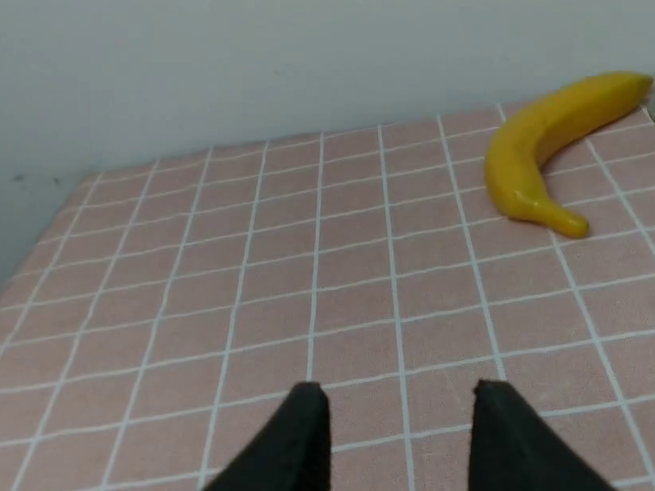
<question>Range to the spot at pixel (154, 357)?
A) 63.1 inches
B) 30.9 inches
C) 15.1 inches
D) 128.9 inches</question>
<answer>C</answer>
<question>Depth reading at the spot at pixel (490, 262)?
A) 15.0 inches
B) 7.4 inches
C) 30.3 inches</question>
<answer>A</answer>
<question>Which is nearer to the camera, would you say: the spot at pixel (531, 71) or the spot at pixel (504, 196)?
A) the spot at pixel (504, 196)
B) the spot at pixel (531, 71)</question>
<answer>A</answer>
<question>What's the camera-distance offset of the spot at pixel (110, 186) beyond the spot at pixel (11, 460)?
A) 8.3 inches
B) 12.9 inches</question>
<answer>A</answer>
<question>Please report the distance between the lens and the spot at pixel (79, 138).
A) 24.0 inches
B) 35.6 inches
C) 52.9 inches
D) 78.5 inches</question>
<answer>A</answer>
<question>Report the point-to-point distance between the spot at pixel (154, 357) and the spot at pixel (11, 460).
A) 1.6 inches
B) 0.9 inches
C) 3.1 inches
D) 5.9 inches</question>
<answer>C</answer>
